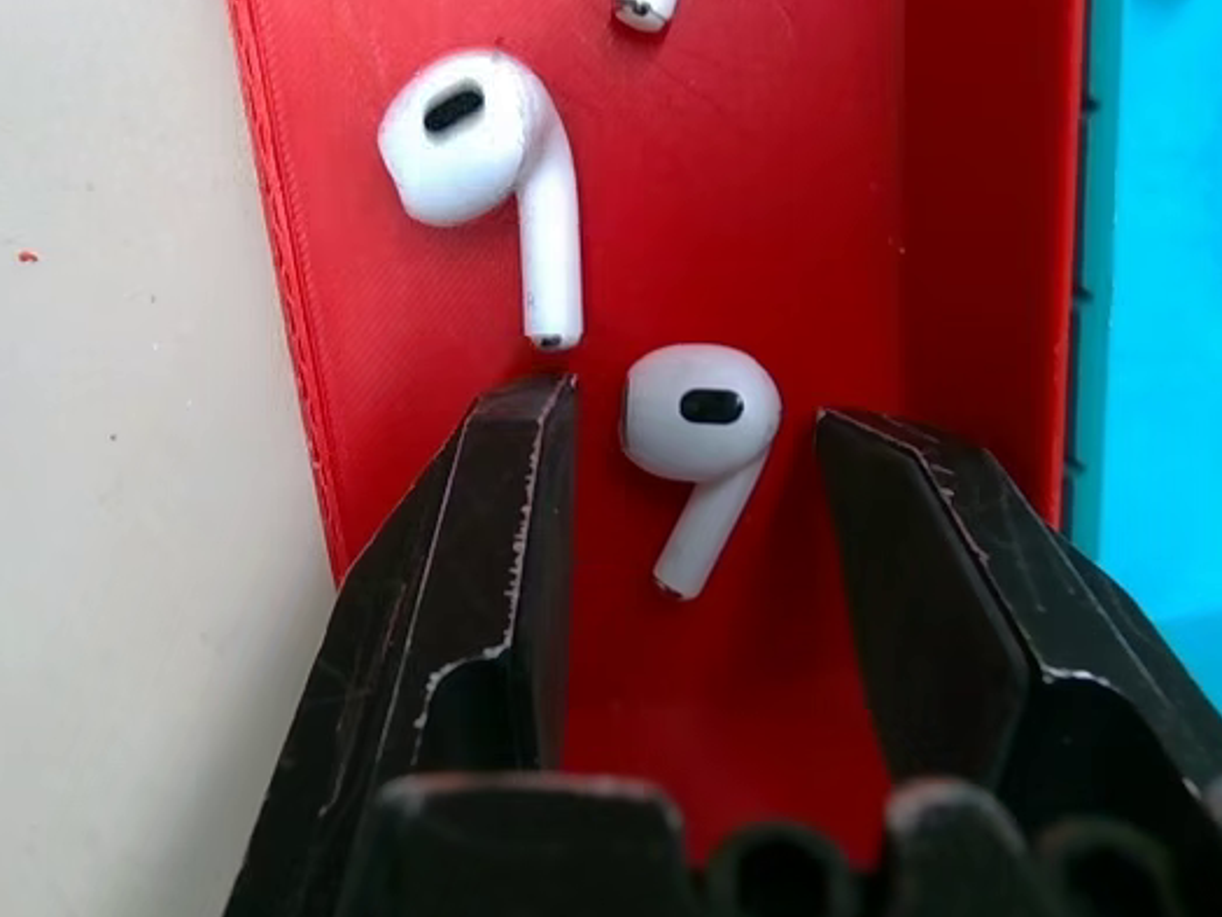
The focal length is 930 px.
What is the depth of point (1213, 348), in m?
0.11
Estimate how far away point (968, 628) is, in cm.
7.0
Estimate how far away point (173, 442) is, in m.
0.10
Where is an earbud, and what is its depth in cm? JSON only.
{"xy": [469, 134], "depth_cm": 8.4}
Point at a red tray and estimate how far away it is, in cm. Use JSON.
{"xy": [826, 187], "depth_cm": 10.2}
